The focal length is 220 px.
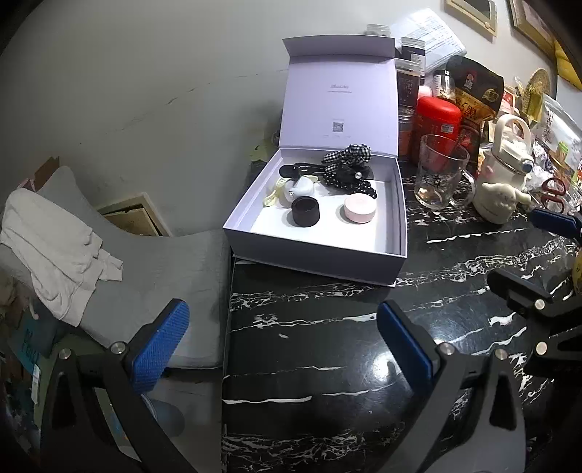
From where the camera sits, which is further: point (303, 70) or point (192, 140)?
point (192, 140)

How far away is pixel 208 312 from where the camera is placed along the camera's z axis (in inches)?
22.48

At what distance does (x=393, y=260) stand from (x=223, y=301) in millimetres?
498

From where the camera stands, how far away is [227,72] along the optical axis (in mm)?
451

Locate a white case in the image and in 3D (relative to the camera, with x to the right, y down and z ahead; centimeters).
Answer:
[299, 189], at (2.4, -6.9, 34.8)

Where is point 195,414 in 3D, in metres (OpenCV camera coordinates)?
(-0.384, 0.791, 0.676)

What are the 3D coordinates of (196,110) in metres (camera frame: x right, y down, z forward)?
(-0.243, -0.340, 0.518)

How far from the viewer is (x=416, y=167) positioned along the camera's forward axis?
1.386 ft

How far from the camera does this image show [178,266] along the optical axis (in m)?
0.69

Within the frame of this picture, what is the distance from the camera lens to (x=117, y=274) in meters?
0.60

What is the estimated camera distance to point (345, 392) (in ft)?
0.59

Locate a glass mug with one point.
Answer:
(442, 171)

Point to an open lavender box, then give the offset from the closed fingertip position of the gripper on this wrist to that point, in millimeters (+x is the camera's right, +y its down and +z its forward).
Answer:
[313, 251], offset (34, -14, 122)

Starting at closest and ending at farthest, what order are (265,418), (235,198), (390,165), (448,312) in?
(265,418) → (448,312) → (390,165) → (235,198)

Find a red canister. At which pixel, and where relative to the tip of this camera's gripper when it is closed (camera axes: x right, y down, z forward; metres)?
[435, 124], offset (0.297, -0.249, 0.196)

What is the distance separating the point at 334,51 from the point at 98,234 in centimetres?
88.1

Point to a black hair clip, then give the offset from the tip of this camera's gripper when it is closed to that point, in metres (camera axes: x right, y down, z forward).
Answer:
[302,169], offset (0.032, -0.146, 0.249)

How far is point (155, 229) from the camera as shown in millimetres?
810

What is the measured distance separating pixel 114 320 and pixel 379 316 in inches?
29.55

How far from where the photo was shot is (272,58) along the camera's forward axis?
16.90 inches

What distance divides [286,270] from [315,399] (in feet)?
0.55

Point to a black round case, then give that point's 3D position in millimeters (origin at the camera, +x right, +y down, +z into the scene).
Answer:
[306,211], at (32, -32, 323)
